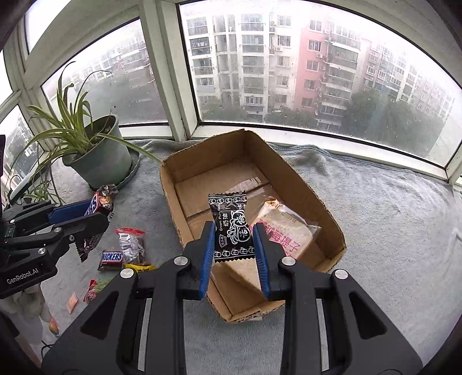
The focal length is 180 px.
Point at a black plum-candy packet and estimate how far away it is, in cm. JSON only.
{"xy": [232, 228], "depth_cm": 11.9}
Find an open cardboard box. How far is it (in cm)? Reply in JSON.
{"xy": [315, 199], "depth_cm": 21.5}
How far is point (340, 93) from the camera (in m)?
0.27
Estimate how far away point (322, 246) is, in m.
0.22
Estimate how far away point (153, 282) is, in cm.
6.6
